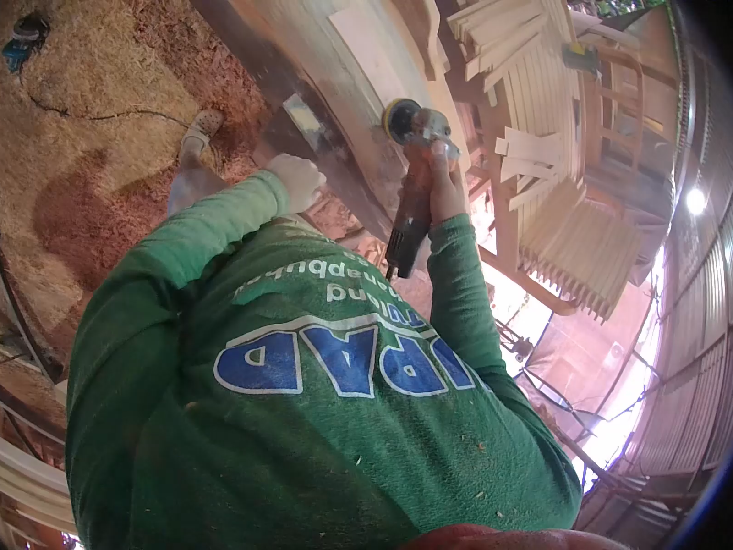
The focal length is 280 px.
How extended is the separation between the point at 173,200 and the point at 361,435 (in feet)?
2.078

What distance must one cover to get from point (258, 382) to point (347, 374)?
2.25 inches

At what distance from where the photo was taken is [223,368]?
0.490 ft

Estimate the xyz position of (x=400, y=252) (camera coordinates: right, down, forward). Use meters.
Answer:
(0.053, -0.035, 0.435)

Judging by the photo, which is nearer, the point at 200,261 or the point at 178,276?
the point at 178,276

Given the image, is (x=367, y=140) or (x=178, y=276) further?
(x=367, y=140)

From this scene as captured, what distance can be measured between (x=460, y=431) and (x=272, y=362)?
134 mm

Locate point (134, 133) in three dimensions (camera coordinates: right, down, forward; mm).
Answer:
(-798, -500, 638)

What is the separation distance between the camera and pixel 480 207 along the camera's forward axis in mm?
3164

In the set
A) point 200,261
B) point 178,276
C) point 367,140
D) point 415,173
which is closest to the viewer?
point 178,276

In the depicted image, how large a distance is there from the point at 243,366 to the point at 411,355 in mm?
127

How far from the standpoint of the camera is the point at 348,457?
0.424ft

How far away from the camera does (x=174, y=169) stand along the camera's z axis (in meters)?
0.832

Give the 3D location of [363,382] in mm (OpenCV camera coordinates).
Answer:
(-1, 70, 175)

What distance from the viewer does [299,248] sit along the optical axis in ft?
0.956

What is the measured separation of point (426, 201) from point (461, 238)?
0.247ft

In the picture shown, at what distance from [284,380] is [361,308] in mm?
96

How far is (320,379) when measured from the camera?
0.160 metres

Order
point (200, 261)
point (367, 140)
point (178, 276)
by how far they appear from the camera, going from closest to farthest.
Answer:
point (178, 276)
point (200, 261)
point (367, 140)

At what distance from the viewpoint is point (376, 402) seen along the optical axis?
16.5 cm

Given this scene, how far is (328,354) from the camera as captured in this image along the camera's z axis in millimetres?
183

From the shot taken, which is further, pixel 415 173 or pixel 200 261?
pixel 415 173

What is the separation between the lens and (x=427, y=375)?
0.662 ft
